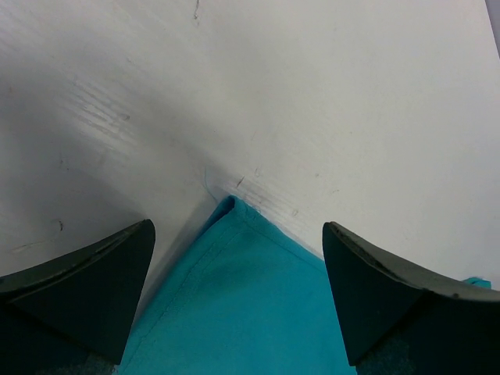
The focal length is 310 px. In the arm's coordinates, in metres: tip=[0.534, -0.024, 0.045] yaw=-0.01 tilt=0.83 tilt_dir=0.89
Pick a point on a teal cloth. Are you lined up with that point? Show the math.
Teal cloth: at (244, 306)
Where the gripper would land if lowered straight down: (213, 211)
Gap right in the image ≈ 0.021 m
Gap up in the image ≈ -0.070 m
Image right, in the arm's axes = (cos(yaw), sin(yaw)) = (cos(-0.01), sin(-0.01)) = (1.000, -0.010)
Image up, in the arm's axes = (-sin(yaw), cos(yaw)) = (0.010, 1.000)
Move = gap right × image right + gap up × image up = 0.021 × (1.000, -0.010) + (-0.070) × (0.010, 1.000) = (0.020, -0.070) m
Target = tip + move = (0.534, -0.024) + (0.020, -0.070) = (0.554, -0.094) m
Distance to move = √(0.020² + (-0.070)²) = 0.073 m
Lined up (within 0.02 m)? 0.073 ≥ 0.02, so no
